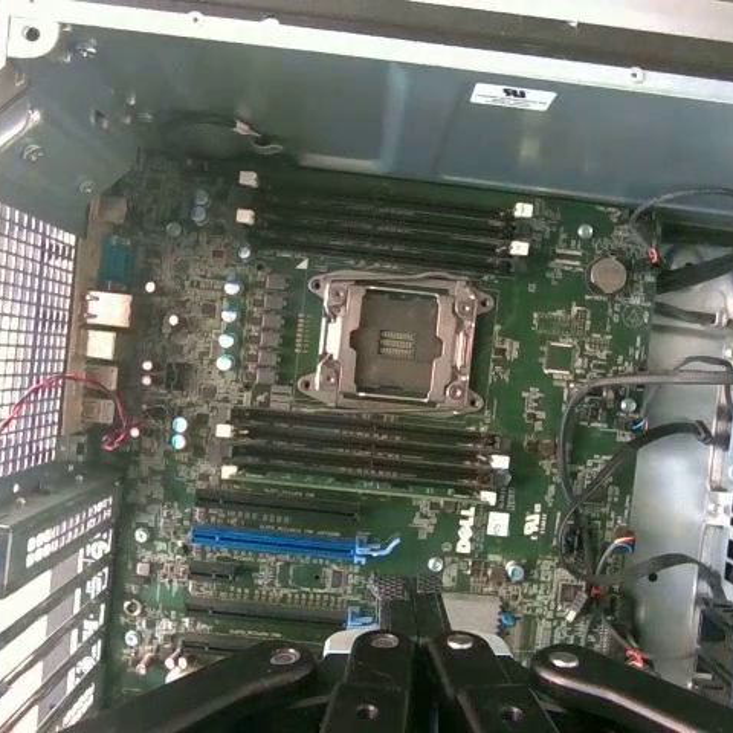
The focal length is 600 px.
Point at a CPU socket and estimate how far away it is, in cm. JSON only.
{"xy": [399, 332], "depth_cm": 33.8}
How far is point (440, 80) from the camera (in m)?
0.223
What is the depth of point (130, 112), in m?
0.272
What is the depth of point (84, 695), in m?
0.316
